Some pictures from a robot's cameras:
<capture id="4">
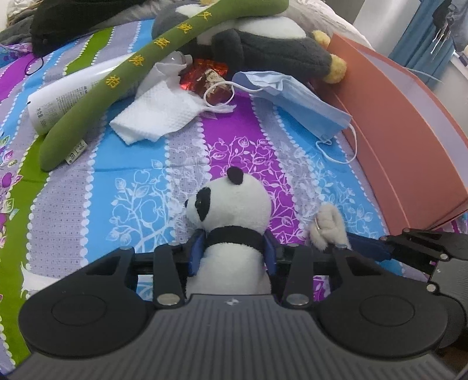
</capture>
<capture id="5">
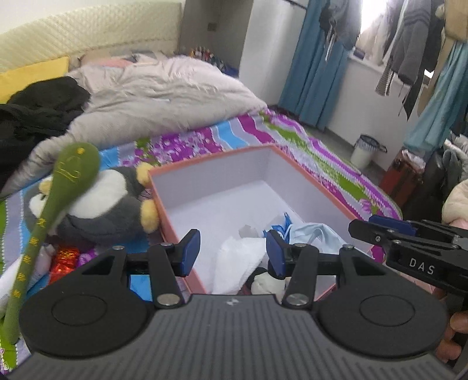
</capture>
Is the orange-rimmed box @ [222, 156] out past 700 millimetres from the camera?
No
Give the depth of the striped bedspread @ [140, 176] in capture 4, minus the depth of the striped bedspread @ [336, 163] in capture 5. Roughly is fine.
-552 millimetres
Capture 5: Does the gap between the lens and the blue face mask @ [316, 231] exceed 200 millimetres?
Yes
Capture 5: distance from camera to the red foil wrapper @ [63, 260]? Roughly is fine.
304 millimetres
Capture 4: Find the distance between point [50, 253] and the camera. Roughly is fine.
128 millimetres
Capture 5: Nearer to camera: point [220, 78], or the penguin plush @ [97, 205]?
The penguin plush @ [97, 205]
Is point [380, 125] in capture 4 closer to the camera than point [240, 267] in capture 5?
Yes
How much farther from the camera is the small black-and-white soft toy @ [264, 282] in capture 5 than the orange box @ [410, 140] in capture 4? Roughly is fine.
120 millimetres
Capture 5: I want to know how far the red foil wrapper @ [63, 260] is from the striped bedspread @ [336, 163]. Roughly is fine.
862 millimetres
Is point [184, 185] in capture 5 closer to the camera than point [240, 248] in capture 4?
No
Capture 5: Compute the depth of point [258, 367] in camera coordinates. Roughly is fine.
35 millimetres
